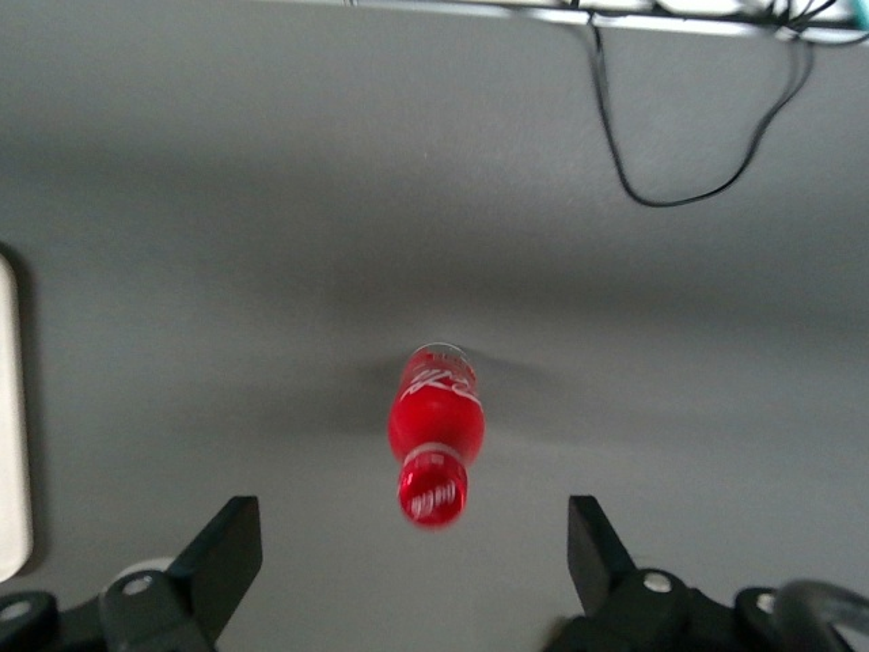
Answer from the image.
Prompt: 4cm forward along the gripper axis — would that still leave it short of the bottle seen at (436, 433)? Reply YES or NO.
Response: YES

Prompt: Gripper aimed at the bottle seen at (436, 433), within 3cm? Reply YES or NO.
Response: YES

